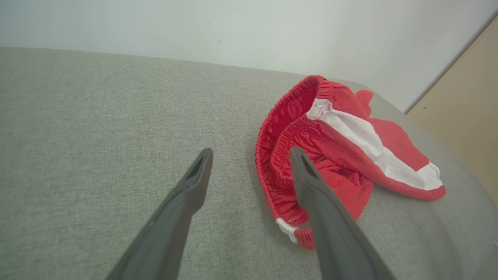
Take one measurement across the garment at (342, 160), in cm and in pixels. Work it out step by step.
Actual size ≈ 14.5 cm
Edges: (309, 76), (362, 210)
Size in pixels = √((362 − 309)² + (210 − 76)²) = 144 px
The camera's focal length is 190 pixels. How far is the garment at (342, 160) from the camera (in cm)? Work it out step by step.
Distance from the camera = focal length × actual size ÷ size in pixels = 190 × 14.5 ÷ 144 = 19.1 cm
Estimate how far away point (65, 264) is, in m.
0.11
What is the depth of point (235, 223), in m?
0.16
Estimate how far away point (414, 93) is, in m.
1.04
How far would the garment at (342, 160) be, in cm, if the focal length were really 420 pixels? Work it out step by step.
Distance from the camera = focal length × actual size ÷ size in pixels = 420 × 14.5 ÷ 144 = 42.3 cm
